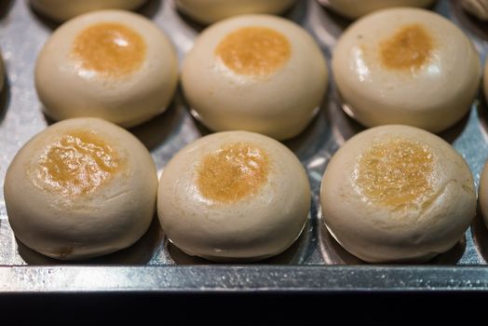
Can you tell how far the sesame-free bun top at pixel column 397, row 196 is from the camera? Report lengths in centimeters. About 39.8 centimeters.
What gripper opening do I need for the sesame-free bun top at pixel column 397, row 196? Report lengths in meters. About 0.070 meters.
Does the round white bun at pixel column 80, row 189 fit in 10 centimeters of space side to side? Yep.
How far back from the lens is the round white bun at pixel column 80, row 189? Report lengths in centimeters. About 40.1 centimeters.
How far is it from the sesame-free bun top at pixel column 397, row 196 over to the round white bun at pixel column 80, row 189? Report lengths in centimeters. About 14.1 centimeters.
